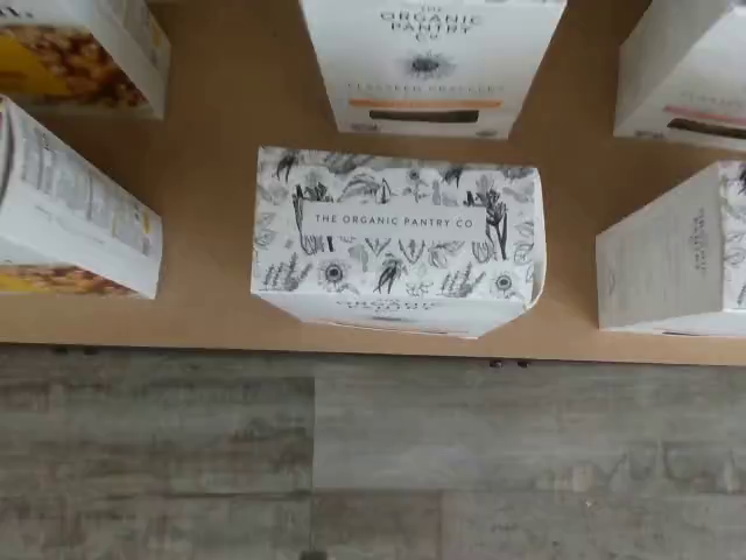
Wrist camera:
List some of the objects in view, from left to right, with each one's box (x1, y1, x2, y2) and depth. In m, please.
white patterned cracker box: [0, 97, 162, 299], 0.338 m
white yellow food box: [0, 0, 170, 118], 0.401 m
white patterned cracker box: [252, 147, 547, 338], 0.293 m
white patterned cracker box: [301, 0, 565, 139], 0.385 m
white patterned cracker box: [597, 162, 746, 336], 0.343 m
white patterned cracker box: [615, 0, 746, 150], 0.387 m

